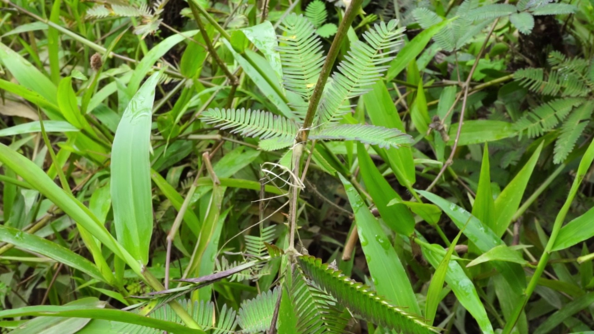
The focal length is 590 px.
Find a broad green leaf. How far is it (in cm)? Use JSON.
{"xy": [134, 175], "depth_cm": 32.4}
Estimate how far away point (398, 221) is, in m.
0.369
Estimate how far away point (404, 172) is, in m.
0.389
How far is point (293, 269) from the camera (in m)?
0.256
